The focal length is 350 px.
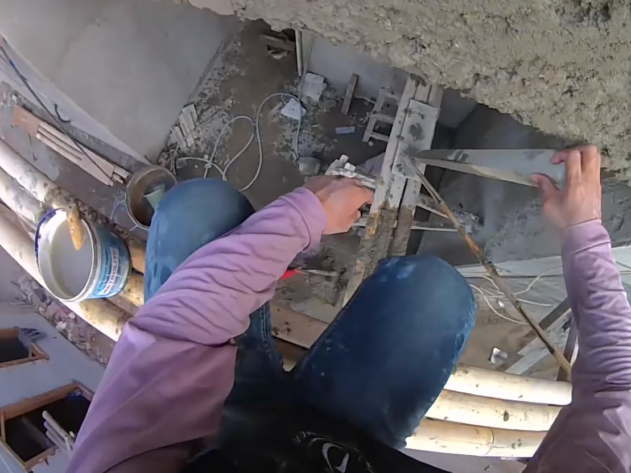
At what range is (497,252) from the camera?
1.588 m

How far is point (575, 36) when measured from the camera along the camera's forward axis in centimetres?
22.2

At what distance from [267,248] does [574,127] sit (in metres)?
0.424

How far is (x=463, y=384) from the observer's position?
2.517ft

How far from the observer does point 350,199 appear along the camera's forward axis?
1.523ft

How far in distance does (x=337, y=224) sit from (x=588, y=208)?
341 mm

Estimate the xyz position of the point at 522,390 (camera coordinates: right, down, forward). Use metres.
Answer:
(0.515, 0.432, 0.751)

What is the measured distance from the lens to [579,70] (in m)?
0.262

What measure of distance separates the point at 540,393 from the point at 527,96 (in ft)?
2.661

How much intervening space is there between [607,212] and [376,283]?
0.900 m

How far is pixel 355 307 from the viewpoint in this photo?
18.18 inches

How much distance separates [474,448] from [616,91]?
83.6 centimetres

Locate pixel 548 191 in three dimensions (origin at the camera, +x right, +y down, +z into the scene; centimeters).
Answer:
(31.9, -5.7, 40.7)

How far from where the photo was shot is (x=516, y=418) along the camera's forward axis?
739mm

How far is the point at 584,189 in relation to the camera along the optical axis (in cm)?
35.3

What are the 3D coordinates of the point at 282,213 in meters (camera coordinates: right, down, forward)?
(-0.039, -0.026, 0.408)

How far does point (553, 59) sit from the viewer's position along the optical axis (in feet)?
0.879

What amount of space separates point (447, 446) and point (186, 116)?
3947 millimetres
